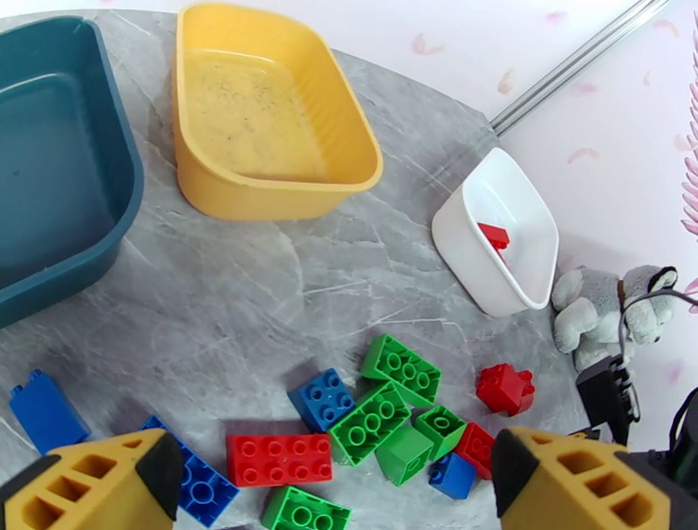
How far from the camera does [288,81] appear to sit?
36.7 centimetres

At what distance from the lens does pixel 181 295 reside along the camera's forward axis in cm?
22.3

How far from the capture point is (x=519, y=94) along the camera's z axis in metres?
0.639

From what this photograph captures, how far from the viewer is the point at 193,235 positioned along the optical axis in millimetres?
245

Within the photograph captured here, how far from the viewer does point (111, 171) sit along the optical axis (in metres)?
0.199

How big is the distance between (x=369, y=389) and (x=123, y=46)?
0.410 meters

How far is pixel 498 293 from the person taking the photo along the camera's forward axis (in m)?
0.348

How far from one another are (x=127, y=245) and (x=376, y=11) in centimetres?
44.9

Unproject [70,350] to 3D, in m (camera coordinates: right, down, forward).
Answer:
(-0.159, 0.046, 0.168)

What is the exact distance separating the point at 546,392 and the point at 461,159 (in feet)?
1.184

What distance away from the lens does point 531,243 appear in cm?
49.0

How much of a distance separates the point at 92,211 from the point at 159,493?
20.3cm

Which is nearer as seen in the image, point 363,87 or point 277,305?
point 277,305

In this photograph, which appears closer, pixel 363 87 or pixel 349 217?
pixel 349 217

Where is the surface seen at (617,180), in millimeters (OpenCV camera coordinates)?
(530, -175, 519)

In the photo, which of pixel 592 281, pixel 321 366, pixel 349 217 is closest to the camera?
pixel 321 366

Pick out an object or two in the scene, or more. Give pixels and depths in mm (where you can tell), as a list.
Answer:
- white tub (462, 253): 353 mm
- worktop (262, 288): 258 mm
- red brick (493, 236)
- teal tub (51, 175): 192 mm
- loose legos (384, 419): 245 mm
- yellow tub (271, 114): 331 mm

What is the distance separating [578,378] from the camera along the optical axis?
22.7cm
